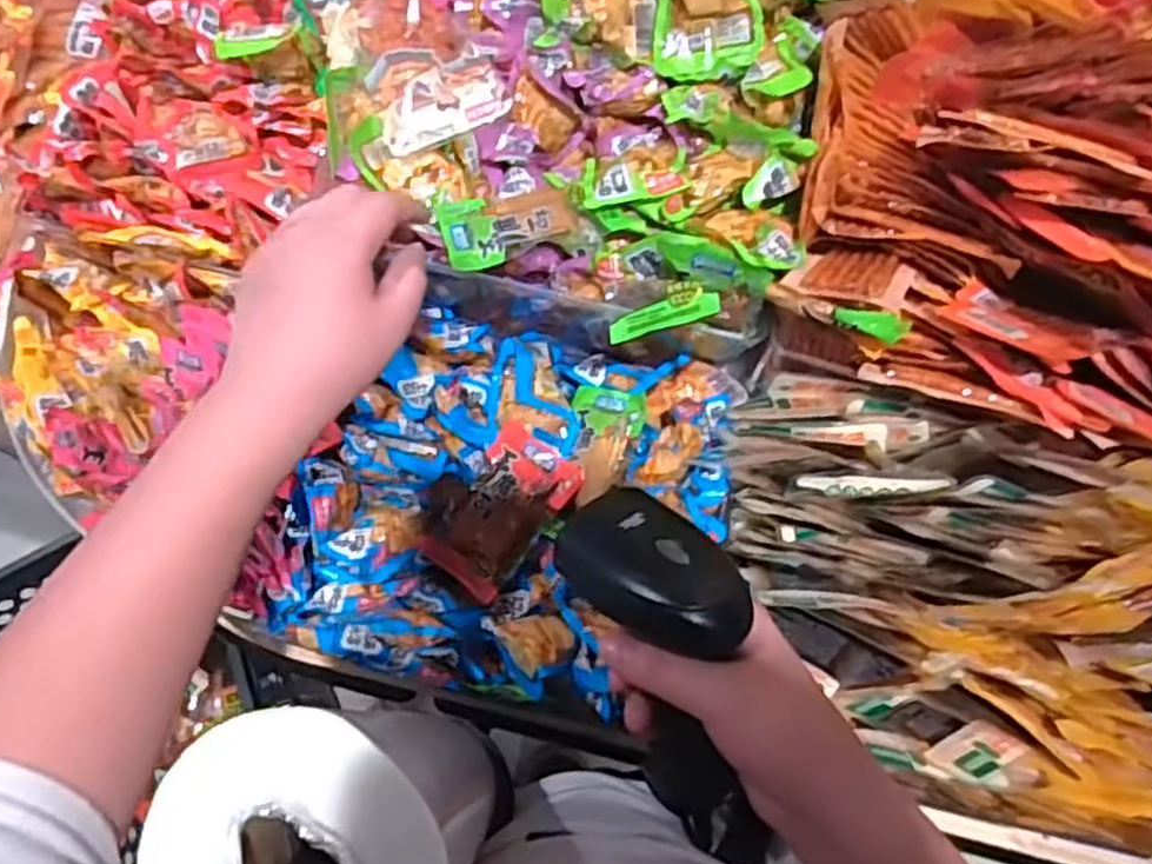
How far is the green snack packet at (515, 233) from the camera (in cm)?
54.4
